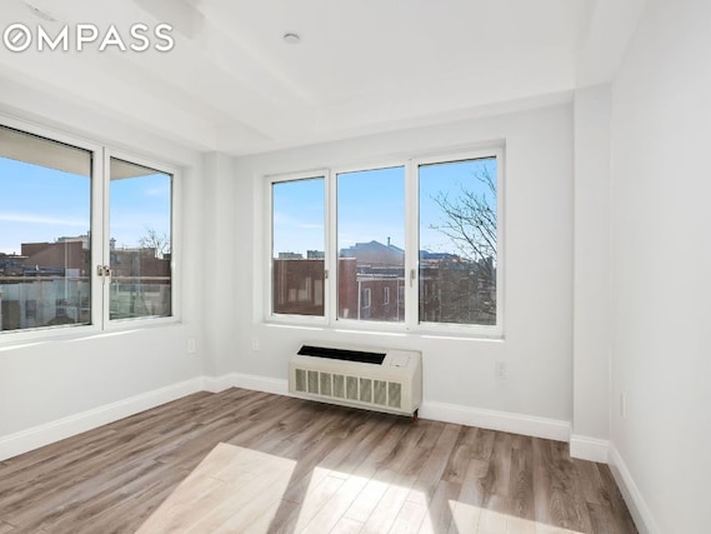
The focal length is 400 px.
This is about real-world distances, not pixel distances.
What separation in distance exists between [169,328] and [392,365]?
6.92 feet

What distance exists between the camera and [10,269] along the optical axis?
8.90 feet

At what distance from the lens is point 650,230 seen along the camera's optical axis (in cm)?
183

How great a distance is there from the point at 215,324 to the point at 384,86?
273 centimetres

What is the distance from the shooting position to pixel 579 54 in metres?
2.41

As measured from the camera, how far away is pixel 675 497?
1.52m

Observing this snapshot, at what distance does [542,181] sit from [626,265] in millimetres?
957

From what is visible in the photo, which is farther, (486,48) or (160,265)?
(160,265)

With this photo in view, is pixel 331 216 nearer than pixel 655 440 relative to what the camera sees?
No

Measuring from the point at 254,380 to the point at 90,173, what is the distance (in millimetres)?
2378

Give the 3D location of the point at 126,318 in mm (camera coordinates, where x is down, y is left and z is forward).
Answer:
(453, 2020, 3500)

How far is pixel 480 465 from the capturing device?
8.26ft

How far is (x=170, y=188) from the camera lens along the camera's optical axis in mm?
3972

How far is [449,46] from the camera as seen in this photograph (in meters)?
2.57

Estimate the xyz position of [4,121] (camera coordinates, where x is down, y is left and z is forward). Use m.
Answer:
(-0.97, 2.34, 2.63)

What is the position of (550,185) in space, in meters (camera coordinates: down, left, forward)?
(-0.59, -1.41, 2.93)

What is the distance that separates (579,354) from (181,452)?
2.73 metres

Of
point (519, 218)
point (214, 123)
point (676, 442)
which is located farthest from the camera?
point (214, 123)

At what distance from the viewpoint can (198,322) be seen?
13.2ft

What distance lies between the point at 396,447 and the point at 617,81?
2704mm

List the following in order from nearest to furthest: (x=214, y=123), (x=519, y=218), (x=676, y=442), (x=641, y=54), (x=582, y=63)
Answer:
(x=676, y=442)
(x=641, y=54)
(x=582, y=63)
(x=519, y=218)
(x=214, y=123)

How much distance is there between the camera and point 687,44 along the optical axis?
145 centimetres

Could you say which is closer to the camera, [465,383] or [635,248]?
[635,248]
